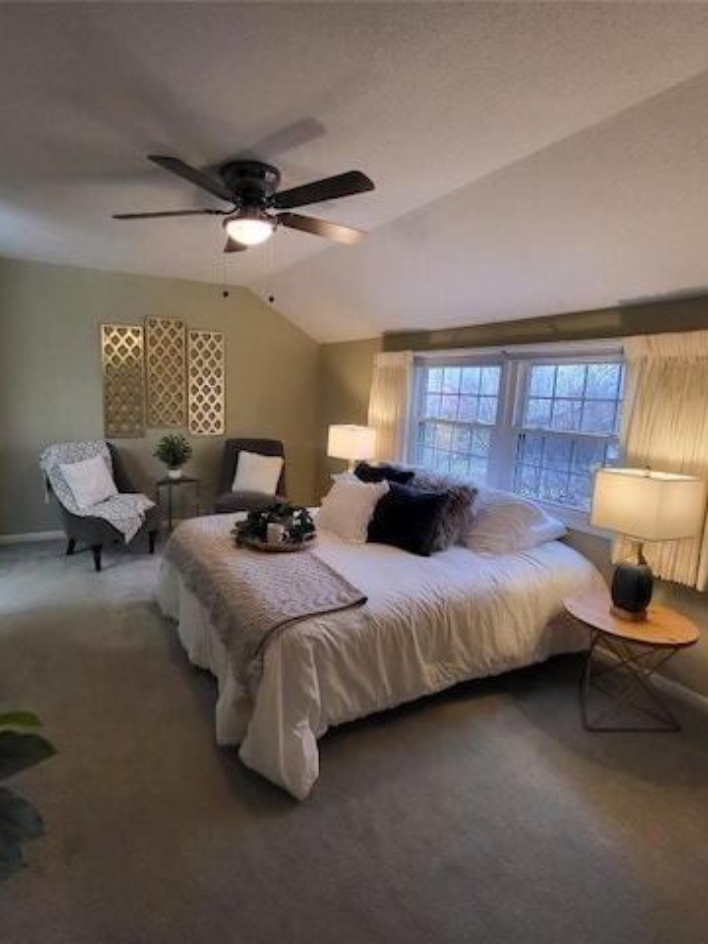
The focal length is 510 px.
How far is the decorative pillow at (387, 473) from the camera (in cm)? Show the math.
Edge pixels: (353, 470), (415, 475)
Real size ≈ 43.6 cm
Size in the image = √((415 − 353)² + (475 − 470)²) = 62 px
Depth = focal length × real size / size in the image = 510 × 43.6 / 62 = 358.6 cm
